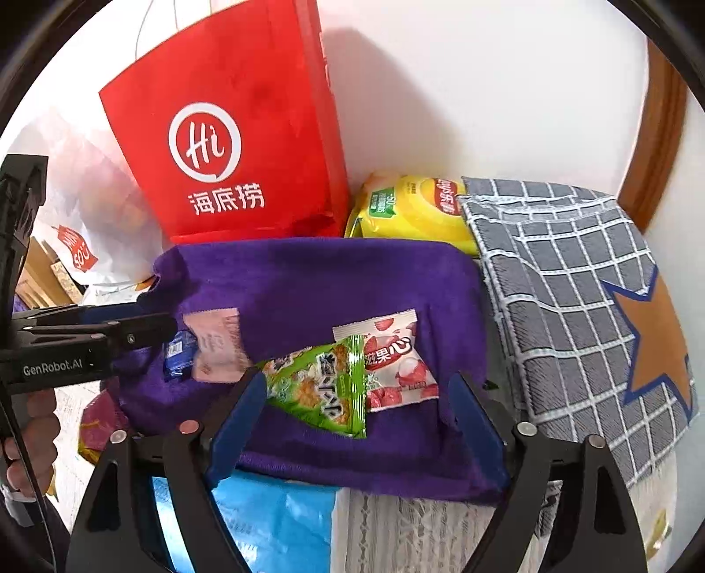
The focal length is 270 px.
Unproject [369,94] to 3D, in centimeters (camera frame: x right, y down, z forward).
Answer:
(1.2, -22.7, 23.9)

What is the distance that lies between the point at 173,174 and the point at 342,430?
0.923ft

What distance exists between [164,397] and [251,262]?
6.68 inches

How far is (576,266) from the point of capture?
0.693 ft

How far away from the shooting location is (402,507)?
0.461 ft

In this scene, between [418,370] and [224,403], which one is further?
[418,370]

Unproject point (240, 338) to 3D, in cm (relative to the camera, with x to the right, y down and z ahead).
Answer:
(-10.8, 3.6, 23.3)

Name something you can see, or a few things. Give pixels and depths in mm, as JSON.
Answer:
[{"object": "green packet", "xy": [324, 388], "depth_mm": 162}, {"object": "lychee packet", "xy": [397, 362], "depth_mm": 185}]

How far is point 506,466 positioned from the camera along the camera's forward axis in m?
0.058

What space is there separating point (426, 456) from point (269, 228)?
24.5 cm

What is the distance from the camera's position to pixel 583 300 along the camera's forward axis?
19.3 centimetres

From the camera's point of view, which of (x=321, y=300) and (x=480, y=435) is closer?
(x=480, y=435)

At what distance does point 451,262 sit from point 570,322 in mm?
123

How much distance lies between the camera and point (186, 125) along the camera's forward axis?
0.548 feet

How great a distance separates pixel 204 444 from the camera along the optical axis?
6.2cm

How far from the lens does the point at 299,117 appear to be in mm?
167

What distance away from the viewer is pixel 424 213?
0.262m

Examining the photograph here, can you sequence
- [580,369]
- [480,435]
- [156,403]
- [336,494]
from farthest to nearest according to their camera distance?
[156,403], [580,369], [336,494], [480,435]
